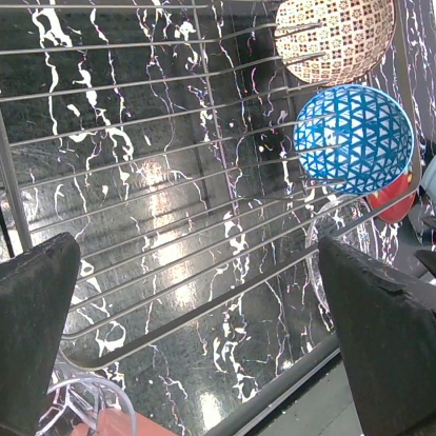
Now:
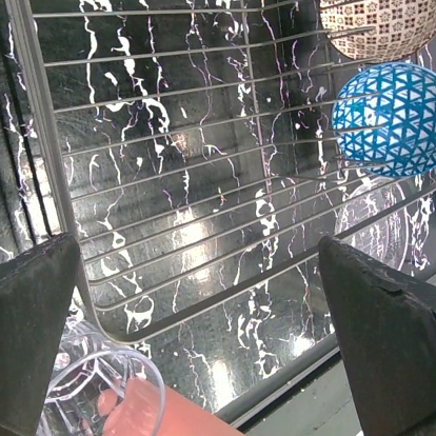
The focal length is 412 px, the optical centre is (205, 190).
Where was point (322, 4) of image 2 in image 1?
[277, 33]
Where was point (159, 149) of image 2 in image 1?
[124, 176]
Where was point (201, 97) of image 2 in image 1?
[164, 124]
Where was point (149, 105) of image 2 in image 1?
[112, 135]
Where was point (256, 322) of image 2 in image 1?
[232, 345]
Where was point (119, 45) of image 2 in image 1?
[80, 78]
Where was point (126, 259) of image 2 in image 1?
[95, 287]
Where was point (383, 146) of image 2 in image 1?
[345, 165]
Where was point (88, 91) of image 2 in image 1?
[51, 123]
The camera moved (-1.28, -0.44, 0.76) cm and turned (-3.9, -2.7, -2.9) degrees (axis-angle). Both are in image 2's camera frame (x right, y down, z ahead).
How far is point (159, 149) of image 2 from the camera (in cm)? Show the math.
Match in image 1: (124, 176)
Lens distortion: small
Corrected for the turn = (124, 176) rotated by (3.9, 2.7, 2.9) degrees = (145, 144)
Disparity in x = 145 - 159 = -14 px
Pixels from centre = 145 - 205 = -60 px
Depth = (focal length × move right - pixels from centre × move ahead) / disparity = (412 × (-1.28) - (-60) × 0.76) / (-14) = (-527.36 - (-45.6)) / (-14) = -481.76 / (-14) = 34.4 cm
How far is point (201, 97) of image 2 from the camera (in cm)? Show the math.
Match in image 1: (164, 124)
Lens distortion: small
Corrected for the turn = (164, 124) rotated by (3.9, 2.7, 2.9) degrees = (187, 94)
Disparity in x = 187 - 201 = -14 px
Pixels from centre = 187 - 205 = -18 px
Depth = (focal length × move right - pixels from centre × move ahead) / disparity = (412 × (-1.28) - (-18) × 0.76) / (-14) = (-527.36 - (-13.68)) / (-14) = -513.68 / (-14) = 36.7 cm
